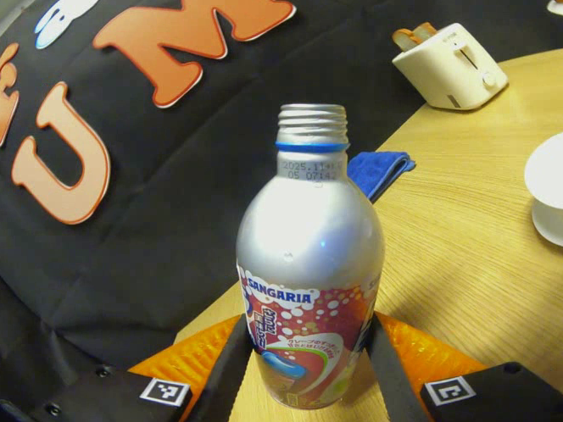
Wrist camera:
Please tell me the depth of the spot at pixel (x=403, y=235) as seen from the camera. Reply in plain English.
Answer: About 26.9 centimetres.
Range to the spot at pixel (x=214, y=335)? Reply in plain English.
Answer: Roughly 11.3 centimetres from the viewpoint.
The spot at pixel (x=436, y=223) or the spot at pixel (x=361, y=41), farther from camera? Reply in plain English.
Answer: The more distant is the spot at pixel (x=361, y=41).
